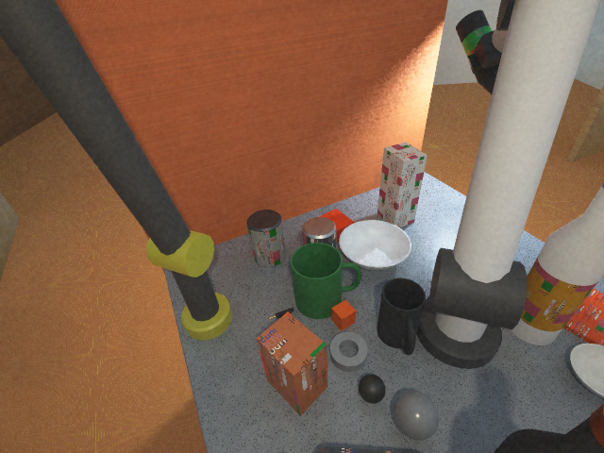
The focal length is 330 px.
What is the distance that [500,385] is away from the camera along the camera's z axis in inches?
19.74

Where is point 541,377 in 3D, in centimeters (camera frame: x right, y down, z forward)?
(36.9, 23.4, 50.6)

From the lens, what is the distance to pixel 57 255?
1.776 meters

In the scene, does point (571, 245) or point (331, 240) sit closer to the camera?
point (571, 245)

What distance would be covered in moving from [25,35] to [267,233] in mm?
459

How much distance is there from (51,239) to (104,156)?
6.494 ft

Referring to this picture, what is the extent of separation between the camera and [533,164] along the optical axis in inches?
15.13

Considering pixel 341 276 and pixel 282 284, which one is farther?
pixel 282 284

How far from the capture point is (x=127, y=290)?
5.079 ft

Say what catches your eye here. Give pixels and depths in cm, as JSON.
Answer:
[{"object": "mug", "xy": [320, 290], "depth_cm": 56.2}, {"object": "block", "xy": [343, 315], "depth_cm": 57.3}, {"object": "ball", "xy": [372, 389], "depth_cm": 47.2}]

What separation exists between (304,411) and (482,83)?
2.470ft

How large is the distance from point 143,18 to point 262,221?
39.8cm

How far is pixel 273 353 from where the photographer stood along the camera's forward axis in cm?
43.3

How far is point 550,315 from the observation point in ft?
1.644

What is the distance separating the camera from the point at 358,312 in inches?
24.39

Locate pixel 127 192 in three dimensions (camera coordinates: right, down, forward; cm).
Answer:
(-20.4, -4.0, 38.6)

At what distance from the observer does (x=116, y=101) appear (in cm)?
57.7
